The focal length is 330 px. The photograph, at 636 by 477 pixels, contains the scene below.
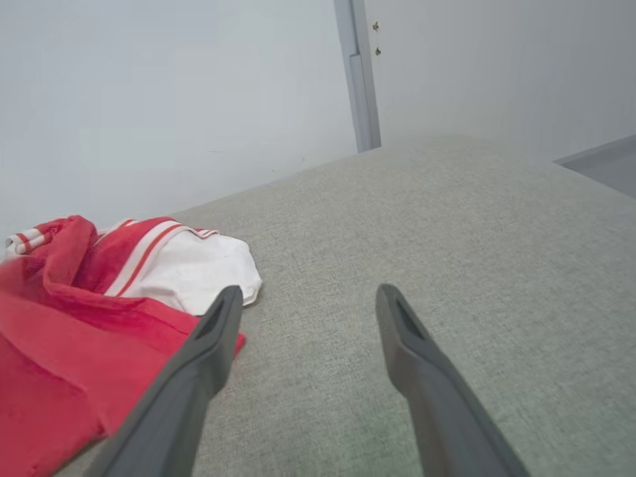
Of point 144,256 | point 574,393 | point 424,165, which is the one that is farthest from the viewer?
point 424,165

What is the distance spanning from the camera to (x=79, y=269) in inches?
9.95

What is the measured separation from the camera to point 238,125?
0.539 m

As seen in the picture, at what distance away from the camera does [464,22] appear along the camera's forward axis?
611mm

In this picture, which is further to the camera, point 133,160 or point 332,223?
point 133,160

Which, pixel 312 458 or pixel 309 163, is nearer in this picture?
pixel 312 458

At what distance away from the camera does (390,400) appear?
0.168 meters

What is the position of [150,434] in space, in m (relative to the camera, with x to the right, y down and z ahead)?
(-0.032, 0.037, 0.059)

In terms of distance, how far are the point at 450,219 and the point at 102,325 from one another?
10.66 inches

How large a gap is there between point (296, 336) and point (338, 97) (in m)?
0.480

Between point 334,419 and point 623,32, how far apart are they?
1006 mm

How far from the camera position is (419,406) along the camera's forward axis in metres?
0.073

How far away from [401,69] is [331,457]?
25.47 inches

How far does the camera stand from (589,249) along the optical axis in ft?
0.727

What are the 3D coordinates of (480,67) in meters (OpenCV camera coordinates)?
(0.324, -0.342, 0.663)

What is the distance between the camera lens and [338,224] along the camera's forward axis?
29.6cm

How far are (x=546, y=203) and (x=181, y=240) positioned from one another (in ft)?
0.983

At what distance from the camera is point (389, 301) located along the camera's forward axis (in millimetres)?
95

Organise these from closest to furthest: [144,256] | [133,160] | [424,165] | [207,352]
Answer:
1. [207,352]
2. [144,256]
3. [424,165]
4. [133,160]

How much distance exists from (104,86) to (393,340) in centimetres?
55.3

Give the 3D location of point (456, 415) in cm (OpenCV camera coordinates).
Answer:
(2.7, 3.4, 6.5)

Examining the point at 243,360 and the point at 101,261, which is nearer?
the point at 243,360

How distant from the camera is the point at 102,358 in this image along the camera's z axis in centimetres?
18.4
